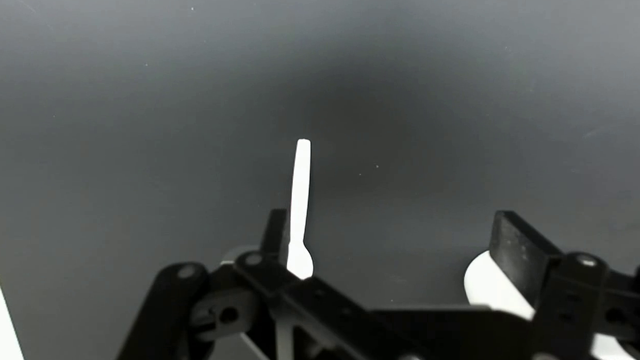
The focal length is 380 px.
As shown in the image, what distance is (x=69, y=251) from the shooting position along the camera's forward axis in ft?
1.183

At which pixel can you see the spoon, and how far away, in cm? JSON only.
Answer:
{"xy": [299, 203], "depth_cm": 32.6}

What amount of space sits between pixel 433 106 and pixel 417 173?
0.056 meters

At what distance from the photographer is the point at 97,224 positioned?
34.7 cm

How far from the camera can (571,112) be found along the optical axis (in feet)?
0.954

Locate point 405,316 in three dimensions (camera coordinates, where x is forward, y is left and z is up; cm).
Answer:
(9.4, -2.1, -3.4)

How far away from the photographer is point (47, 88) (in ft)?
0.996

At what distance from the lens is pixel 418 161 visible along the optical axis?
0.311m

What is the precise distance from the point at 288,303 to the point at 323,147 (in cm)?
22.7

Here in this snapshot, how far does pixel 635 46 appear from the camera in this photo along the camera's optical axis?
27.2 centimetres

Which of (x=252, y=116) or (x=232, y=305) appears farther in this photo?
(x=252, y=116)

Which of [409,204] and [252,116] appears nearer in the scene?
[252,116]

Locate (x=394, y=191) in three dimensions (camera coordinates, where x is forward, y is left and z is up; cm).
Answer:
(32.1, -6.4, -1.0)

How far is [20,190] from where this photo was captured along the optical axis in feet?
1.111

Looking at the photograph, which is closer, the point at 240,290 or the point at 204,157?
the point at 240,290

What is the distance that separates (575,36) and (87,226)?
430mm

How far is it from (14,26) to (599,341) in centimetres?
45.2

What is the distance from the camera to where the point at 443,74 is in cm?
28.5
